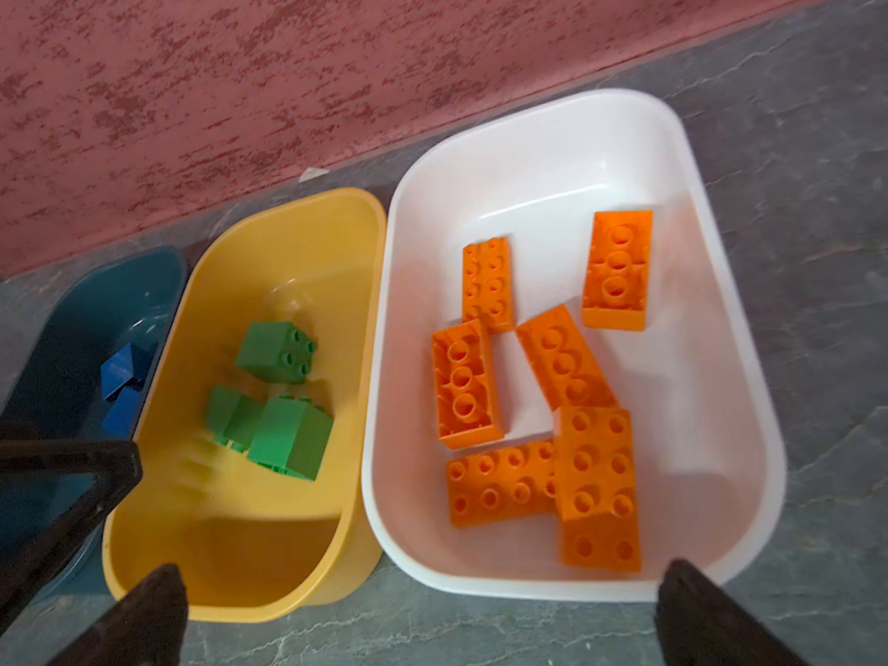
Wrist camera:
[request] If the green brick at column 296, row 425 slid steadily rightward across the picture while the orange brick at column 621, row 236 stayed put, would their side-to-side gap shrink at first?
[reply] Yes.
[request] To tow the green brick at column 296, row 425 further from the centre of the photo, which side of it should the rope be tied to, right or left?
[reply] Left.
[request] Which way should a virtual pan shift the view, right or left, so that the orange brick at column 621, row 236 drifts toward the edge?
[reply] Left.
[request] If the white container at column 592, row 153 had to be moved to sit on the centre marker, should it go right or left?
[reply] Left.
